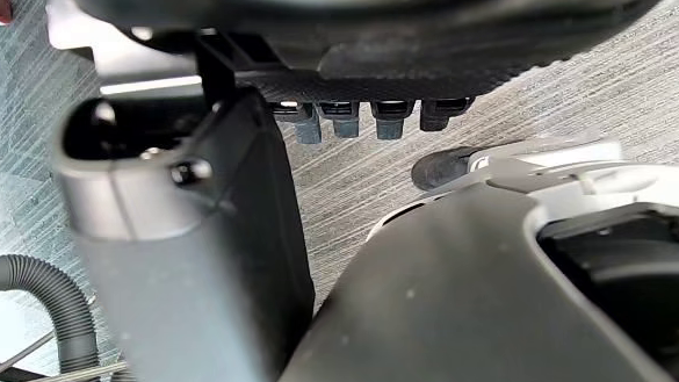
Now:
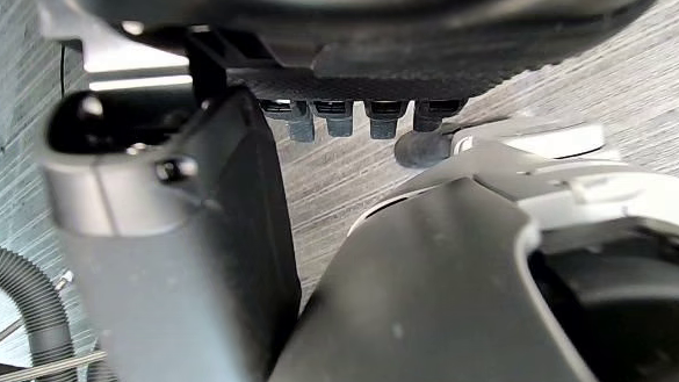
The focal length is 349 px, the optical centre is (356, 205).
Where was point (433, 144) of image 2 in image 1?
[450, 168]
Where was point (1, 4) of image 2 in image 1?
hidden
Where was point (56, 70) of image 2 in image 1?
hidden
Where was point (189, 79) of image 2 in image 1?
moved
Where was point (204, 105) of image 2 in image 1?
on the gripper
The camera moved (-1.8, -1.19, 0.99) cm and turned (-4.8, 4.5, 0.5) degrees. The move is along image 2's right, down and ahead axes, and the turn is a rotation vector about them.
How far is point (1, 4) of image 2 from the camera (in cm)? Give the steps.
Match in image 1: hidden, so can't triangulate
Depth ≈ 78.4 cm
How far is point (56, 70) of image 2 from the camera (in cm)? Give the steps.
Match in image 1: hidden, so can't triangulate
Depth ≈ 77.8 cm
